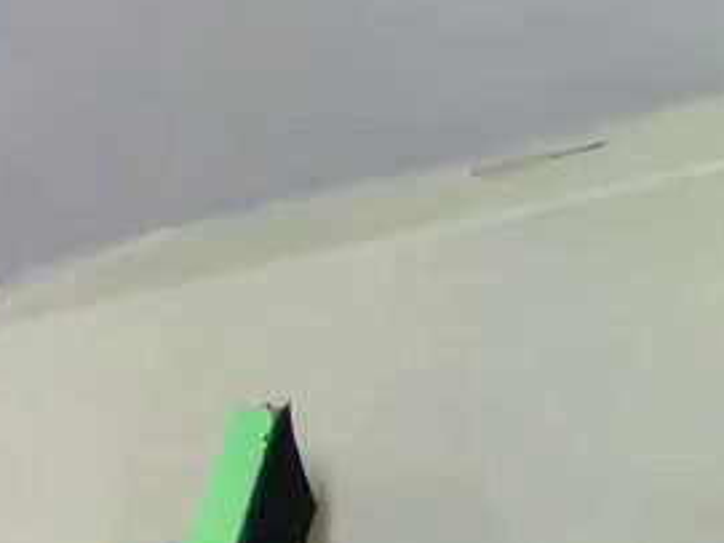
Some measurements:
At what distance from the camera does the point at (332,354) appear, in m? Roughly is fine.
Around 0.17 m.

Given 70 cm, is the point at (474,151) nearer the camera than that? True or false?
True.

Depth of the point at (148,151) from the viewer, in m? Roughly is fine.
Around 0.32 m.

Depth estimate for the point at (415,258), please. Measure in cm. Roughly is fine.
Around 17 cm.

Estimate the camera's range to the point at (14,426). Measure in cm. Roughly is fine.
Around 17 cm.

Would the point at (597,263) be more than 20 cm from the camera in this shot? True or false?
False.

